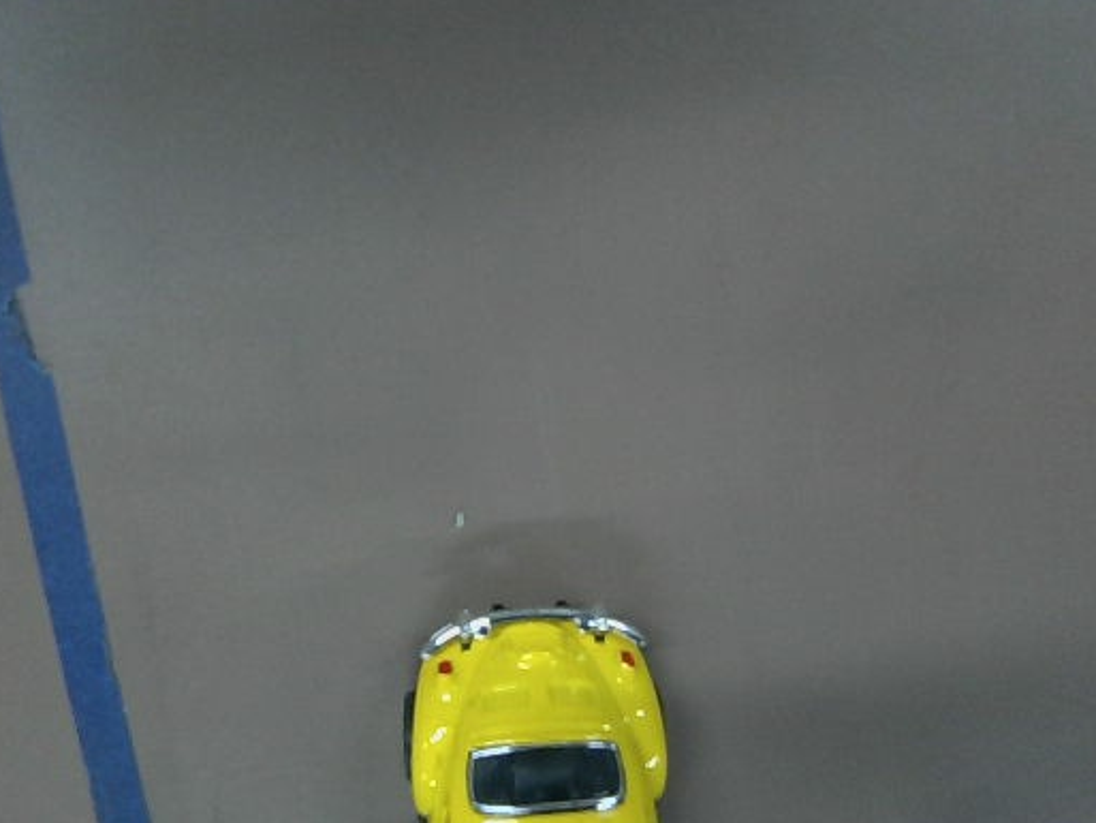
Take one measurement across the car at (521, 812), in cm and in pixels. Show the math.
Real size ≈ 4.2 cm
Edge pixels: (417, 812), (656, 812)
Apparent size = 656 - 417 = 239 px
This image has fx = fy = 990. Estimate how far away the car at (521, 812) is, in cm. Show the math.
Distance = focal length * real size / apparent size = 990 * 4.2 / 239 = 17.4 cm
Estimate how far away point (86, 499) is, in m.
0.190
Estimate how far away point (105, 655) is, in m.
0.195
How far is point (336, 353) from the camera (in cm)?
18.8
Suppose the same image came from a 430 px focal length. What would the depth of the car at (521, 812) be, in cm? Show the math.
Distance = focal length * real size / apparent size = 430 * 4.2 / 239 = 7.6 cm
